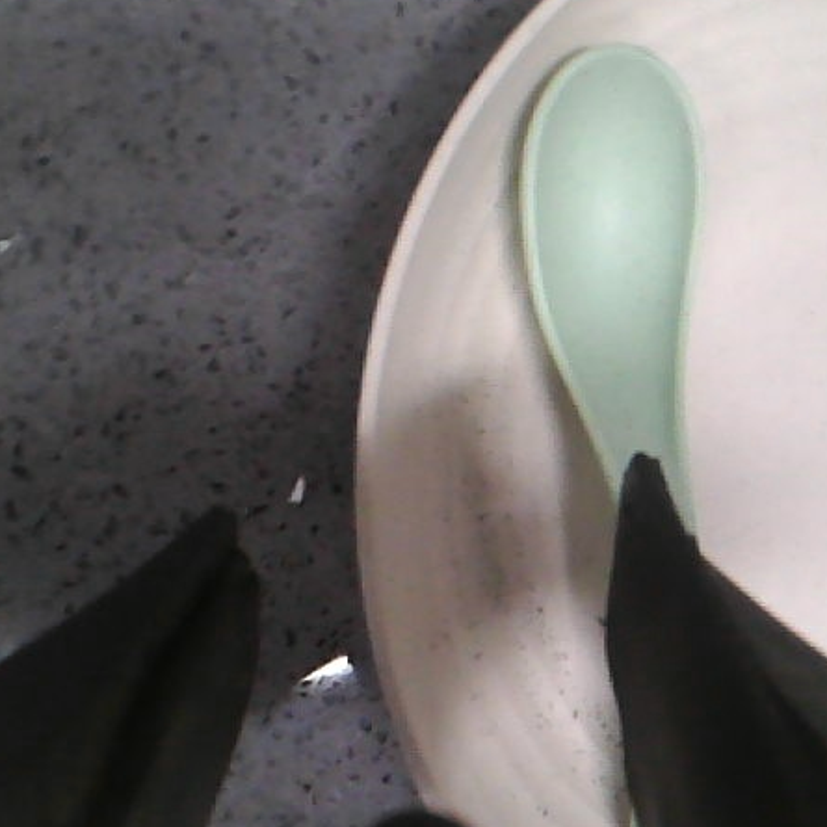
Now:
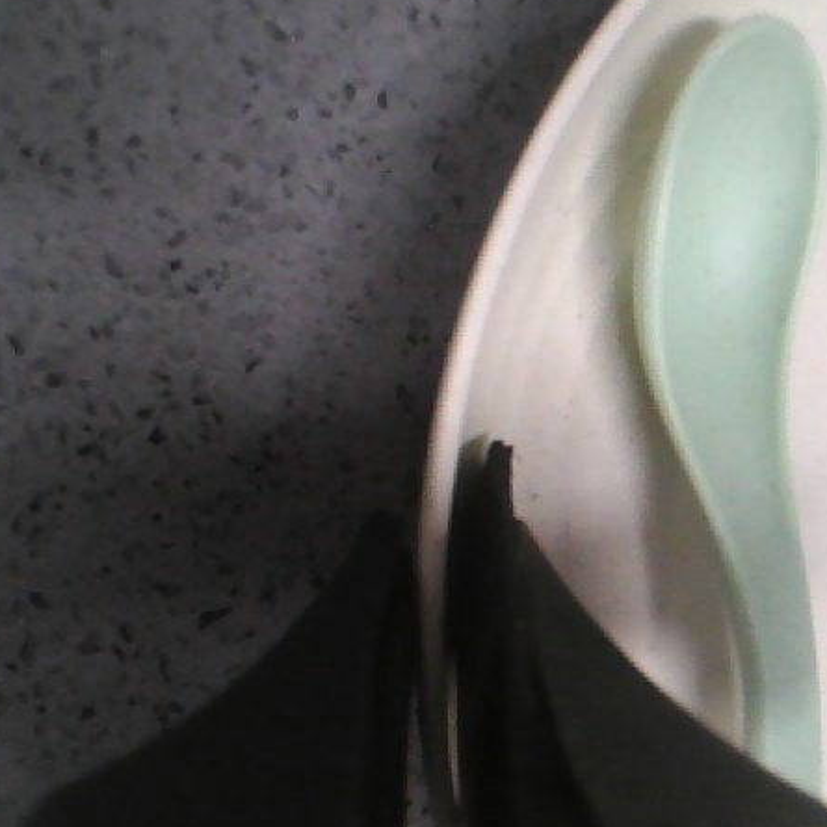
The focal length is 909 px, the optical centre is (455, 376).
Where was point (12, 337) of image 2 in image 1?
[106, 280]
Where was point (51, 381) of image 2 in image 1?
[134, 315]
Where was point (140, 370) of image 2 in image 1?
[201, 309]
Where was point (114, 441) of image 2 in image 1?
[180, 363]
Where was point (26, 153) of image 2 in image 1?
[122, 143]
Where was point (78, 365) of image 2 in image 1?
[155, 303]
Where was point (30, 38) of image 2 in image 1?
[127, 58]
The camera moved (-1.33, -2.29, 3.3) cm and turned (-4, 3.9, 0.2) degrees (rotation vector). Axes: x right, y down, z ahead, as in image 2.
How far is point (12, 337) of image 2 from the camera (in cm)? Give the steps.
In image 1: (106, 280)
Lens distortion: small
With the camera's turn undone = (106, 280) rotated by (4, -3.9, -0.2) degrees = (29, 213)
Shift in y = 213 - 337 = -124 px
Pixels from centre = 213 - 376 = -163 px
Depth = (focal length · move down - pixels from centre · move ahead) / shift = (909 · (-2.29) - (-163) · 3.3) / (-124) = (-2081.61 - (-537.9)) / (-124) = -1543.71 / (-124) = 12.4 cm
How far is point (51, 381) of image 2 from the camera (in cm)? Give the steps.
In image 1: (134, 315)
Lens distortion: small
With the camera's turn undone = (134, 315) rotated by (4, -3.9, -0.2) degrees = (60, 250)
Shift in y = 250 - 381 = -131 px
Pixels from centre = 250 - 376 = -126 px
Depth = (focal length · move down - pixels from centre · move ahead) / shift = (909 · (-2.29) - (-126) · 3.3) / (-131) = (-2081.61 - (-415.8)) / (-131) = -1665.81 / (-131) = 12.7 cm
